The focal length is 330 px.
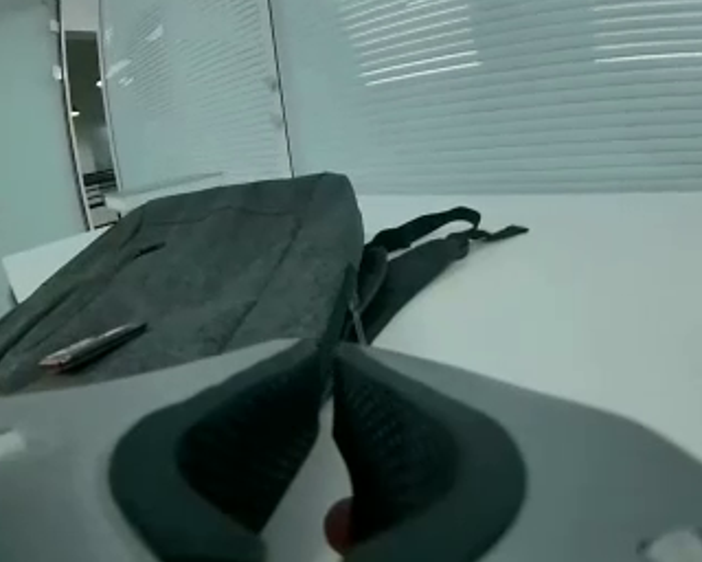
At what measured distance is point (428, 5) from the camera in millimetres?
463

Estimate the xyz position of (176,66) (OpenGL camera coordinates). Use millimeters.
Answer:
(-591, 682, -854)

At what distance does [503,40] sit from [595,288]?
1.499ft

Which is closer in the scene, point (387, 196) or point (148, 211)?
point (148, 211)

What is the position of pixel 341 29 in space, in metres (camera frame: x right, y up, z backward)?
(-0.015, 0.523, -0.562)

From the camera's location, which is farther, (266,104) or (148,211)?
(266,104)

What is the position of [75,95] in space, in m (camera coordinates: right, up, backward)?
(-2.203, 1.313, -1.826)

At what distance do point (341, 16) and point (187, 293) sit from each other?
642 millimetres

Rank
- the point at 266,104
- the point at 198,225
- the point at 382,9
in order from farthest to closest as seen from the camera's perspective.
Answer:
the point at 266,104 > the point at 382,9 > the point at 198,225

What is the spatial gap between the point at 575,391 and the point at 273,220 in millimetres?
290

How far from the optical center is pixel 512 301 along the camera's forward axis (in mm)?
264

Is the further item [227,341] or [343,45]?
[343,45]

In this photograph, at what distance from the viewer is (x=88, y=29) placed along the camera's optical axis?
62.02 inches

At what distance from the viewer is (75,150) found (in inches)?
67.75

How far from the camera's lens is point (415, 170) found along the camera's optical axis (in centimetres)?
63.6

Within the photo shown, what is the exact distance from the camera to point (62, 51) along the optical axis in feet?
4.64

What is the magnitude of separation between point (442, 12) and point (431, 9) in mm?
23

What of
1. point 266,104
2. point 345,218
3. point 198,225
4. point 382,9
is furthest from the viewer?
point 266,104

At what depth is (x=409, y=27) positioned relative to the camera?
0.50 metres

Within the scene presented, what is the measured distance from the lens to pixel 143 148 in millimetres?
1140

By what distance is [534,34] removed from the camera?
0.41 metres

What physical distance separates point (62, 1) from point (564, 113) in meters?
2.95

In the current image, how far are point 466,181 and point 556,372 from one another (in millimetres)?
485
